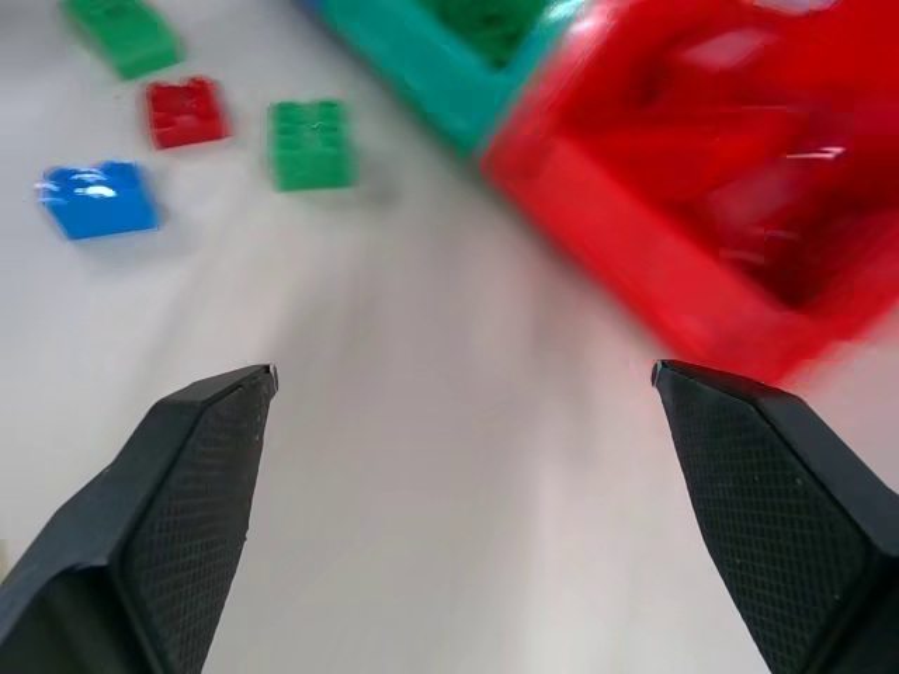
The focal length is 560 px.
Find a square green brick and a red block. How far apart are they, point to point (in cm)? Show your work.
Square green brick: pixel (311, 150), depth ≈ 21.7 cm
Red block: pixel (186, 113), depth ≈ 23.1 cm
Offset across the image ≈ 6.0 cm
Depth offset = 23.1 - 21.7 = 1.4 cm
Distance = sqrt(offset across the image^2 + depth offset^2) = sqrt(6.0^2 + 1.4^2) = 6.2 cm
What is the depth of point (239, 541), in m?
0.082
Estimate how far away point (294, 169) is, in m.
0.221
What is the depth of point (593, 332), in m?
0.211
